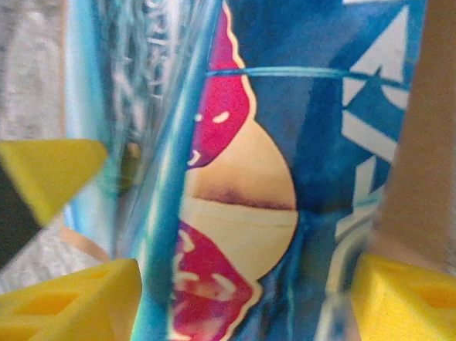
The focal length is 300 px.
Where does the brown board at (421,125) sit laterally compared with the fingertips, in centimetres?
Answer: 6 to the right
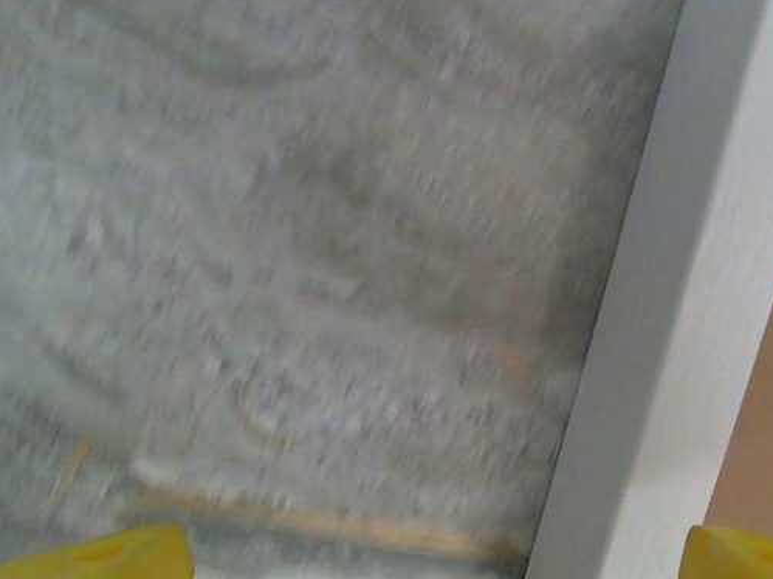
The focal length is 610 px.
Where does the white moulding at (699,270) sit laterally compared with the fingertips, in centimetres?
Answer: 5 to the right
